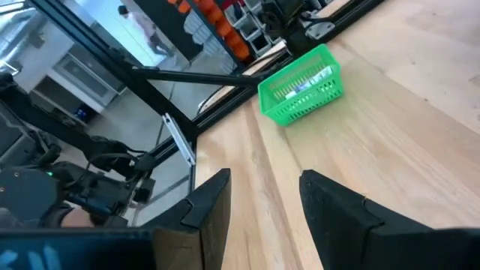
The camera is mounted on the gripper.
the green tray near [283, 109] lateral side ... right
the green tray near [283, 109] depth (from camera) ... 431 millimetres
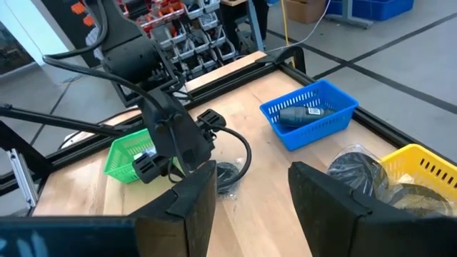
the yellow tray near [411, 160] lateral side ... right
the dark bottle near [297, 116] depth (from camera) ... 451 millimetres
